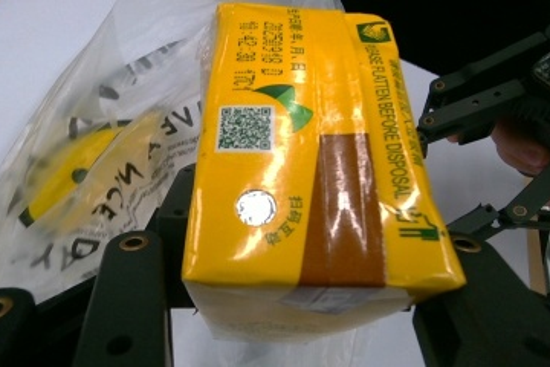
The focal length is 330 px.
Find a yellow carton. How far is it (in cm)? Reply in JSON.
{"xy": [320, 250], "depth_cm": 6.2}
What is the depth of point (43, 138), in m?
0.192
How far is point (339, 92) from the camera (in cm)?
7.9
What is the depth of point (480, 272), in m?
0.067
